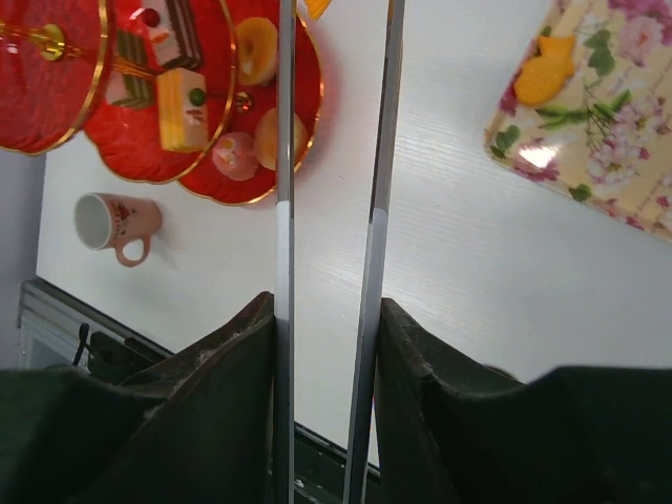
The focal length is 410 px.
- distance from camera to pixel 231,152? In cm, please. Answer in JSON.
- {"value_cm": 45.7}
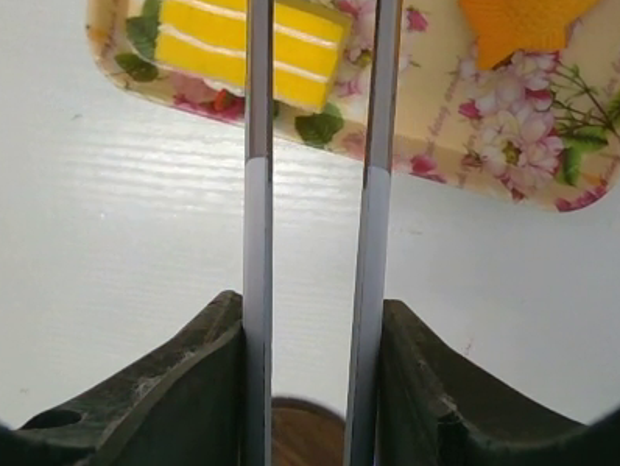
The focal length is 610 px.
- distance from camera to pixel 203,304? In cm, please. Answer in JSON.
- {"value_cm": 29.7}
